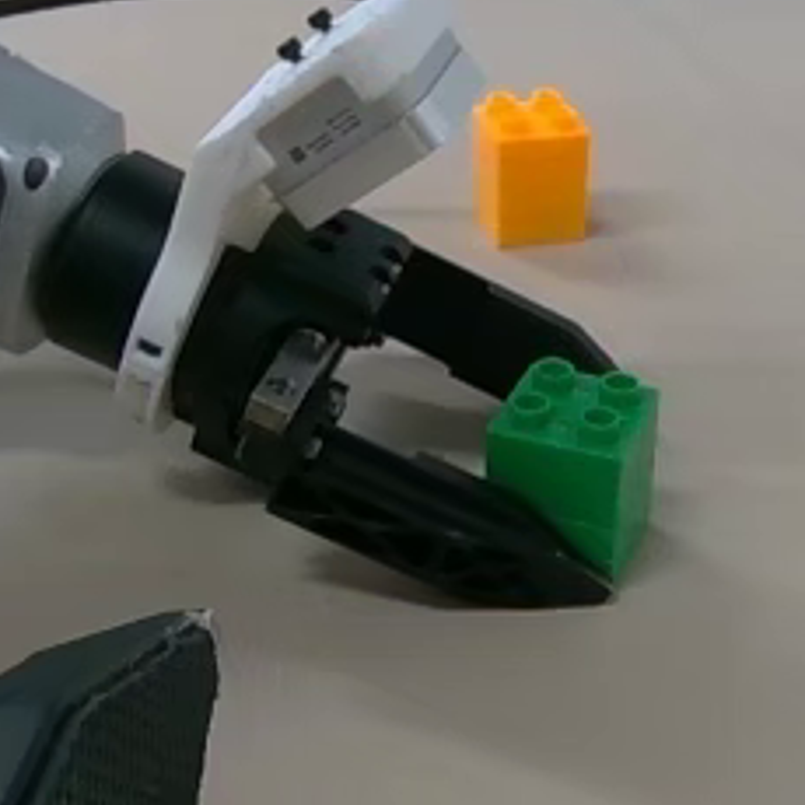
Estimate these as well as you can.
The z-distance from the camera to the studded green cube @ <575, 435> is 29 cm.
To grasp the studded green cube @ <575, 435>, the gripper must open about 4 cm.
